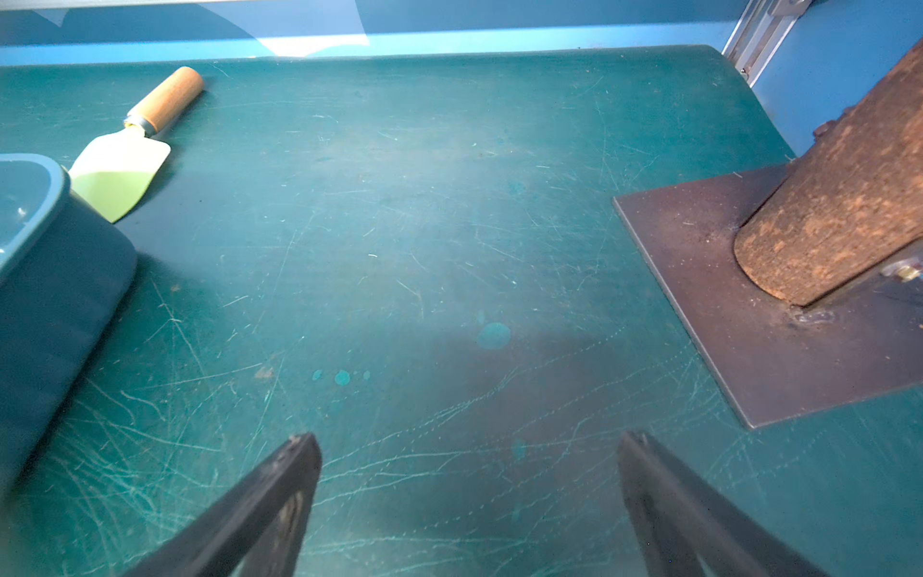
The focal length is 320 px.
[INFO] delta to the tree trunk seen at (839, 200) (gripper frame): 6.9 inches to the right, then 1.9 inches up, then 3.5 inches forward
